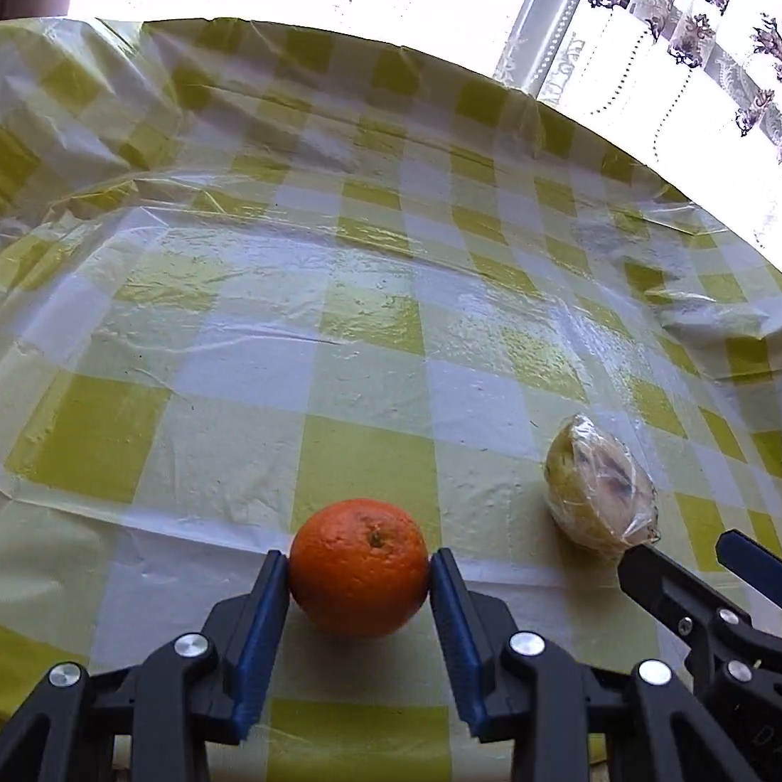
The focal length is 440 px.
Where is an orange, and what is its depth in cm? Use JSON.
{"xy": [357, 559], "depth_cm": 10.8}
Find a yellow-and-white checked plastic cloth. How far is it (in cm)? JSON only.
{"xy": [179, 287], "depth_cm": 21.1}
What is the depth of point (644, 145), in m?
0.449
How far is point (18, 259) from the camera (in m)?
0.185
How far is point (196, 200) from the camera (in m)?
0.276
